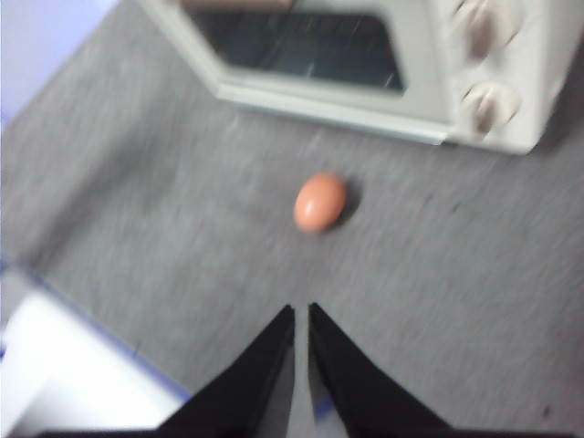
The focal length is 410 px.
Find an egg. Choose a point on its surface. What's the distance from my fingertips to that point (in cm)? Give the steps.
Where the fingertips would meet: pixel (302, 316), depth ≈ 12.3 cm
Egg: pixel (321, 200), depth ≈ 37.1 cm
Ahead = object depth − fingertip depth = 37.1 − 12.3 = 24.8 cm
Right of the fingertips ≈ 1.9 cm
Down from the fingertips ≈ -4.5 cm
Straight-line distance = √(ahead² + right² + down²) = √(24.8² + 1.9² + (-4.5)²) = 25.3 cm
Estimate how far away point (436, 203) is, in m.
0.37
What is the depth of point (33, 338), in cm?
46.6
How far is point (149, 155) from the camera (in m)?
0.55
